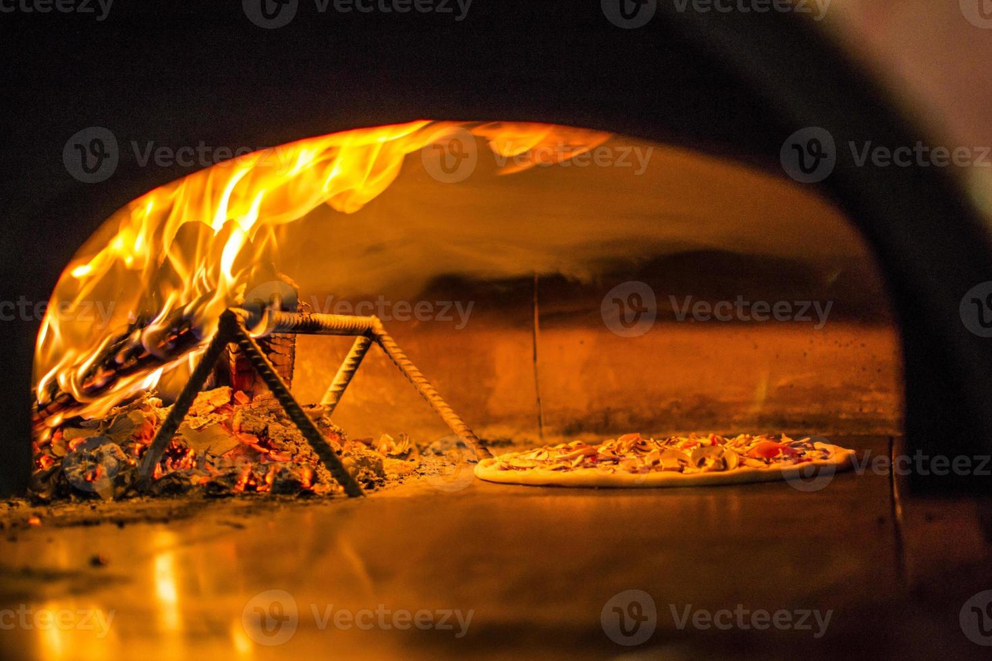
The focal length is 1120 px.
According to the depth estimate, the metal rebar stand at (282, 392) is 0.90 meters from the camera.
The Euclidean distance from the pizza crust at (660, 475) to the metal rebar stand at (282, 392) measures 0.32 meters.
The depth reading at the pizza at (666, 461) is 0.95 meters.
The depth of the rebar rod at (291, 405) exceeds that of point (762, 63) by 0.12 meters.
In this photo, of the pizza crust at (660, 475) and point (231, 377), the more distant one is point (231, 377).
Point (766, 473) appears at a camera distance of 0.93 meters.
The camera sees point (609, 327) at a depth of 1.23 meters.
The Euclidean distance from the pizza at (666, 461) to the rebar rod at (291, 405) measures 0.32 meters.
